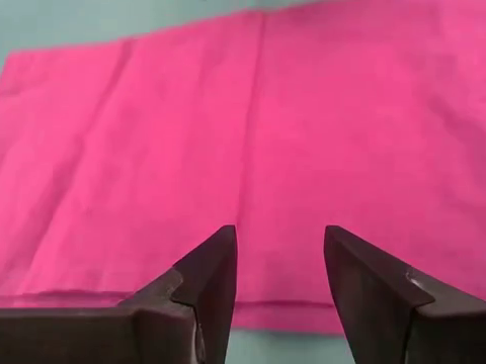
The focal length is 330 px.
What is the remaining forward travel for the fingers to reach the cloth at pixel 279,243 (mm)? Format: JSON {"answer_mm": 36}
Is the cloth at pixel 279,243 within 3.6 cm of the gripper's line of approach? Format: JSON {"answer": true}
